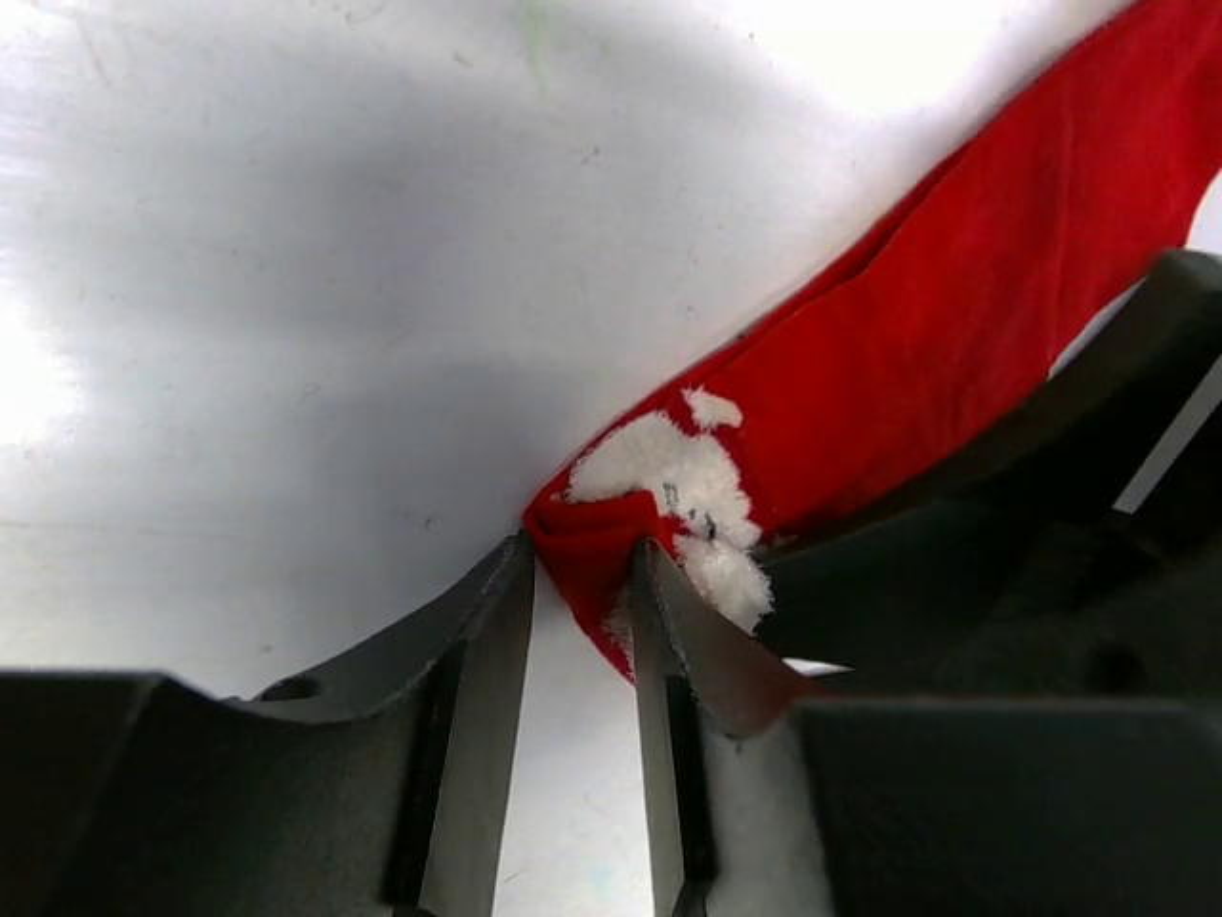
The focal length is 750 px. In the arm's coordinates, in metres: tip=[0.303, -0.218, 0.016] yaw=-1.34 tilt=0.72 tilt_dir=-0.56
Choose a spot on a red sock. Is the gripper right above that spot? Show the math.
Red sock: pixel (944, 316)
Where the gripper would land: (576, 550)
Offset right in the image ≈ 0.100 m
Offset up in the image ≈ 0.038 m
Image right, in the arm's axes = (cos(yaw), sin(yaw)) = (cos(-1.34), sin(-1.34)) = (0.229, -0.973)
Image up, in the arm's axes = (-sin(yaw), cos(yaw)) = (0.973, 0.229)
Move = offset right · image right + offset up · image up = 0.100 · (0.229, -0.973) + 0.038 · (0.973, 0.229) = (0.060, -0.089) m
New position = tip + move = (0.303, -0.218) + (0.060, -0.089) = (0.363, -0.307) m
Length of the move = √(0.060² + (-0.089)²) = 0.107 m
Lined up (within 0.02 m)? 0.107 ≥ 0.02, so no
